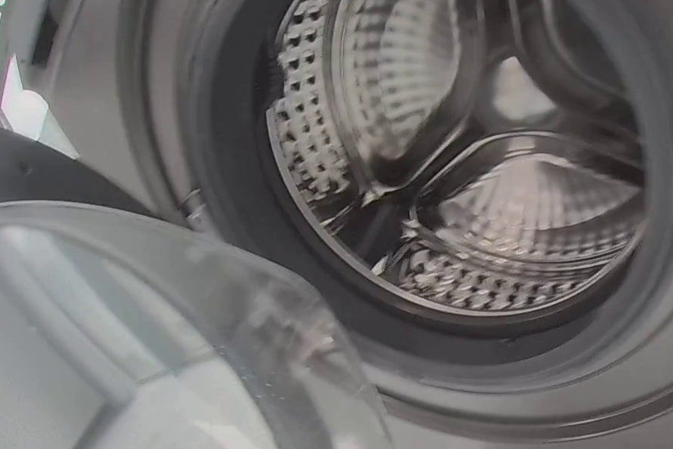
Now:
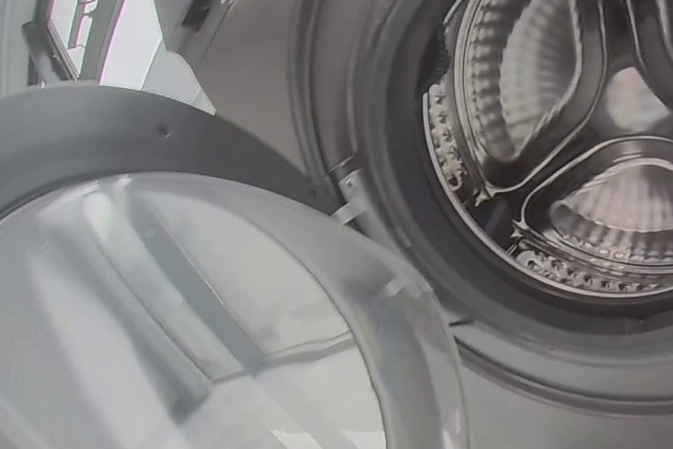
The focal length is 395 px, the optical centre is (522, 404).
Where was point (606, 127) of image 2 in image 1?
[492, 120]
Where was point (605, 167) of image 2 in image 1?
[494, 163]
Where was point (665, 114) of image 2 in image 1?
[551, 106]
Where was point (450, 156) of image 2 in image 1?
[331, 158]
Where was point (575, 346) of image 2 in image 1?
[441, 376]
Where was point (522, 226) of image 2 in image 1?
[413, 225]
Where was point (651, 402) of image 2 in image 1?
[528, 425]
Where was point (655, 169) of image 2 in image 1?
[547, 164]
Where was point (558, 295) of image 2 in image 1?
[429, 316]
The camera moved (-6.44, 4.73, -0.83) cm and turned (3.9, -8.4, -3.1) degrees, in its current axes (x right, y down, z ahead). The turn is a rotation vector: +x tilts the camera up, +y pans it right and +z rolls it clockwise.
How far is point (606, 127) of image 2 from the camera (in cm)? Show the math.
In image 1: (492, 120)
Lens distortion: too large to triangulate
Depth ≈ 43.3 cm
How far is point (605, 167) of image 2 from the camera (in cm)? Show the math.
In image 1: (494, 163)
Lens distortion: too large to triangulate
Depth ≈ 47.8 cm
